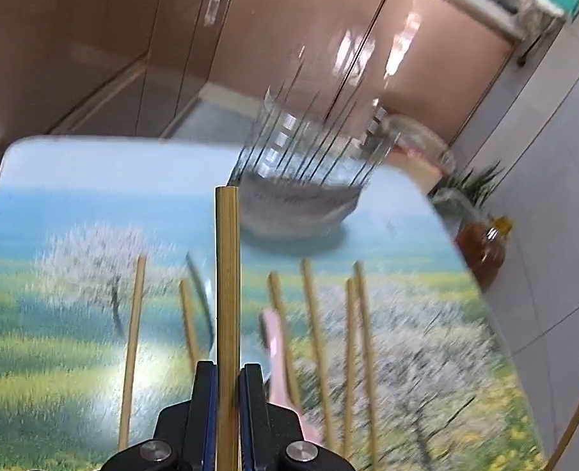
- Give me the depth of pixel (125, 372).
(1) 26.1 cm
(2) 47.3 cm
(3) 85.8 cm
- 1
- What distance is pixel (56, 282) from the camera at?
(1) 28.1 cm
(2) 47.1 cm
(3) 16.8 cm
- 1
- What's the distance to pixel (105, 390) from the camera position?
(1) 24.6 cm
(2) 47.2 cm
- 1
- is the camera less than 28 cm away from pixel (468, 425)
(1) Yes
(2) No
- 2
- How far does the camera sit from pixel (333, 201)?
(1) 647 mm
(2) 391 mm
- 2
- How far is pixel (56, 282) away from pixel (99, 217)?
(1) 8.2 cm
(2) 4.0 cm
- 1
